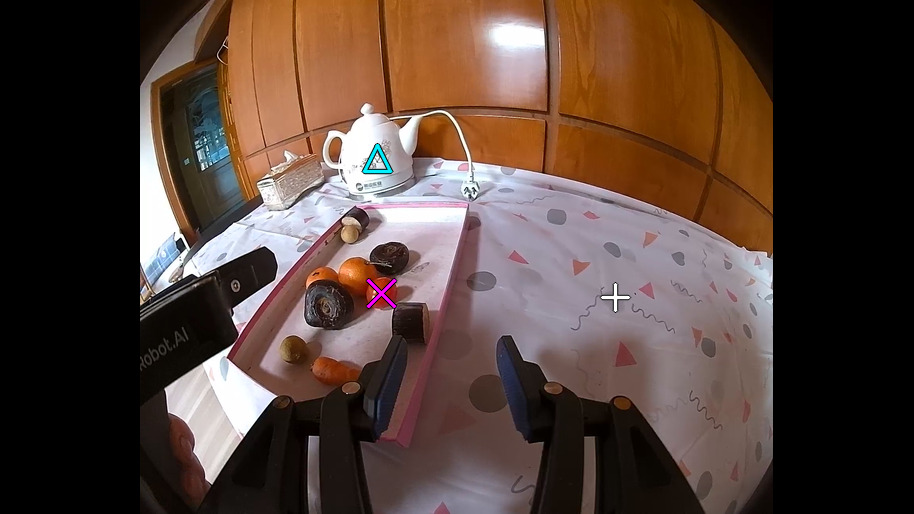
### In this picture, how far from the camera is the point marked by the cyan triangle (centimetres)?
Depth: 40.7cm.

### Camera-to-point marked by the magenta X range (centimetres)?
Roughly 21.8cm from the viewpoint.

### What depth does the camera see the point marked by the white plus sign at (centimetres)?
Roughly 23.6cm from the viewpoint.

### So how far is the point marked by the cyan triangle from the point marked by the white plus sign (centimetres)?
Just about 44.5cm.

